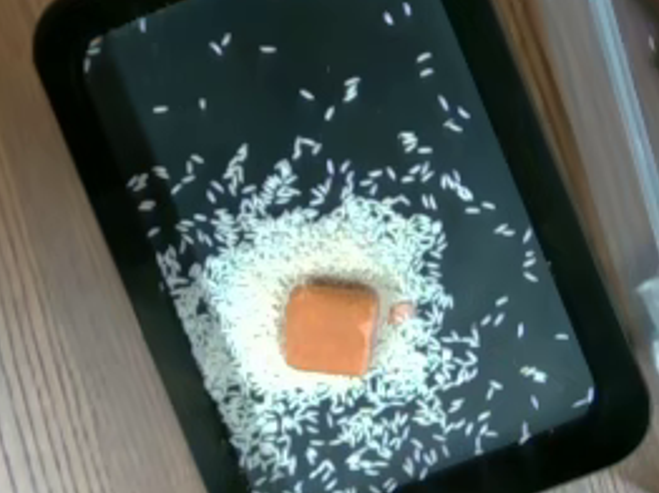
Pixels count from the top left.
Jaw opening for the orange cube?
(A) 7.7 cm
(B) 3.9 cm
B
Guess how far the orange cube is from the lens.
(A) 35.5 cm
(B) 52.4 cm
A
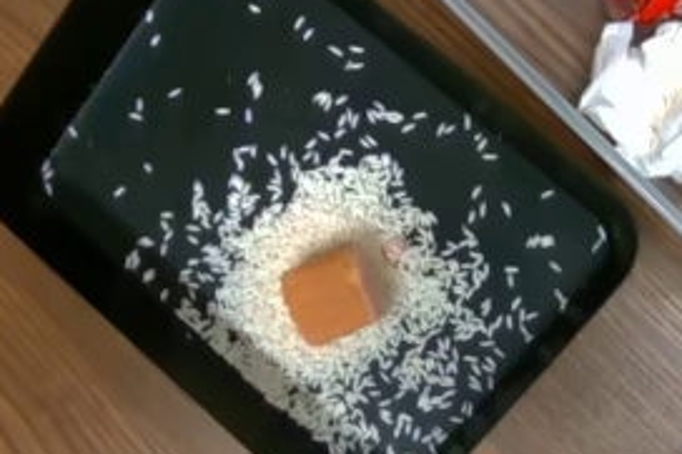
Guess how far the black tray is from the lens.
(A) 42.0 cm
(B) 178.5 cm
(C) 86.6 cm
A
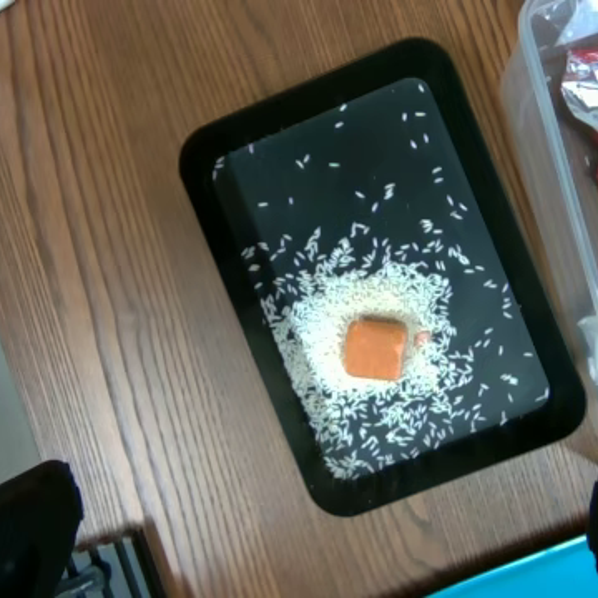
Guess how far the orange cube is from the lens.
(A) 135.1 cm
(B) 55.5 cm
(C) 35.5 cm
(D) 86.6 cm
C
